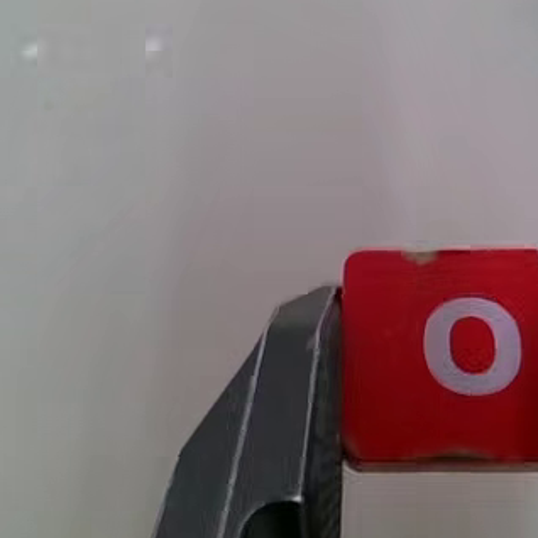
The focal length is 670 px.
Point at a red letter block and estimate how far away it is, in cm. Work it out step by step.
Location: (454, 356)
Edge pixels: (456, 251), (458, 459)
Apparent span = sqrt((458 - 456)**2 + (459 - 251)**2) = 208 px
True span ~ 2.9 cm
Distance = focal length * true span / apparent span = 670 * 2.9 / 208 = 9.3 cm
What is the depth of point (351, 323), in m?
0.093
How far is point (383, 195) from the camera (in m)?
0.152
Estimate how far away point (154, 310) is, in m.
0.148
